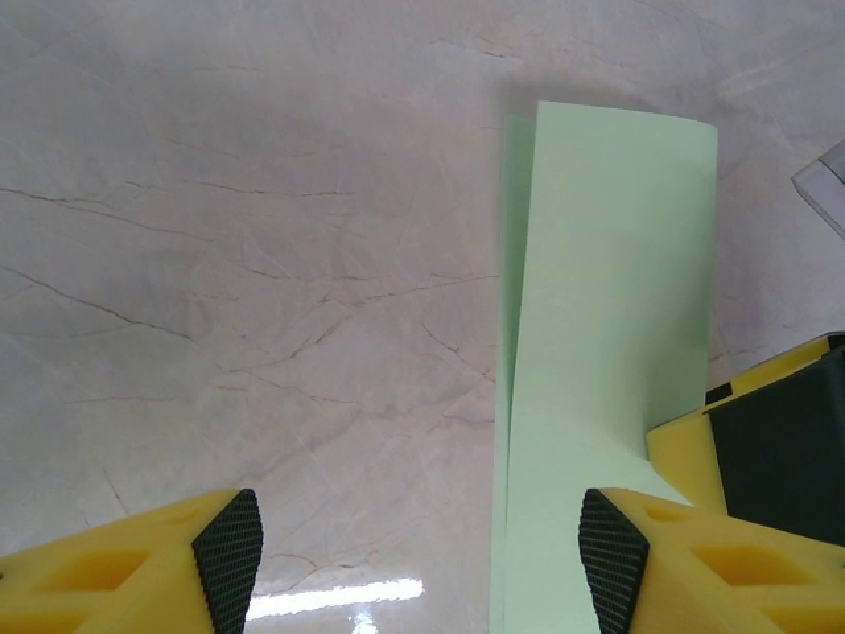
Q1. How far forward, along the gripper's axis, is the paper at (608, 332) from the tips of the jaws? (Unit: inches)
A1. 4.4

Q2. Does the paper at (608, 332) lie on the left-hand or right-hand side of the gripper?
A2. right

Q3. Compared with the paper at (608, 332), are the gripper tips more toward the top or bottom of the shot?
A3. bottom

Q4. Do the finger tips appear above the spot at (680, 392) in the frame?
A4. no

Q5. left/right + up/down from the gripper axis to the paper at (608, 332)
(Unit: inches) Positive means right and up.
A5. 3.0, -0.8

